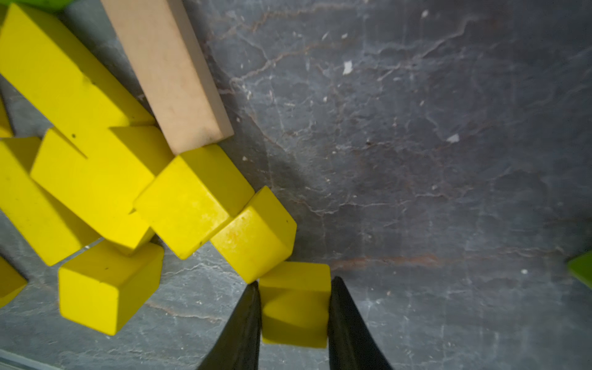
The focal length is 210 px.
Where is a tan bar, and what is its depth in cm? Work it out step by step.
Position in the image: (170, 70)
Edge pixels: (138, 80), (201, 51)
Size in the image = sqrt((201 - 138)**2 + (80 - 51)**2) = 69 px
Physical size ~ 2.8 cm
Depth = focal length * physical size / size in the image = 210 * 2.8 / 69 = 8.5 cm
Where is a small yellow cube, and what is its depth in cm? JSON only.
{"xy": [294, 307], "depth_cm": 8.5}
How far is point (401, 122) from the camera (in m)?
0.090
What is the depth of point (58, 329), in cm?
15.3
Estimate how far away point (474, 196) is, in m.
0.094
